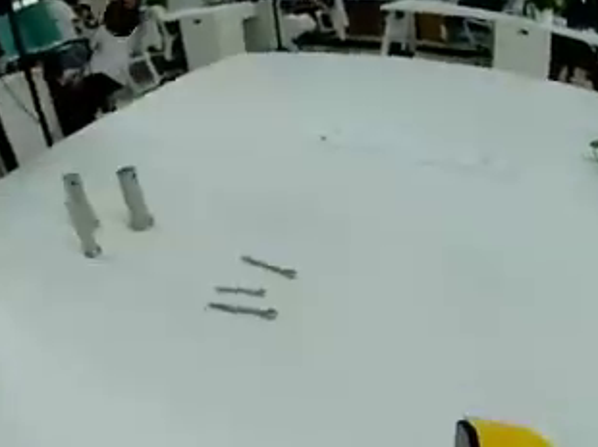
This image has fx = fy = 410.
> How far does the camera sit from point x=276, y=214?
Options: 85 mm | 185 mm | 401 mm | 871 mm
401 mm
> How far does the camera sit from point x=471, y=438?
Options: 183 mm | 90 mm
90 mm
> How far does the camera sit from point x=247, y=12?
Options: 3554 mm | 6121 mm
3554 mm
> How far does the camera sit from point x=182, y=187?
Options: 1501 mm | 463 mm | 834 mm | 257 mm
463 mm
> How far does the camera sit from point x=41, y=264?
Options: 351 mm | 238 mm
351 mm
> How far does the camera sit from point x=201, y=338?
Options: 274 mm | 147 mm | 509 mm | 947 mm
274 mm
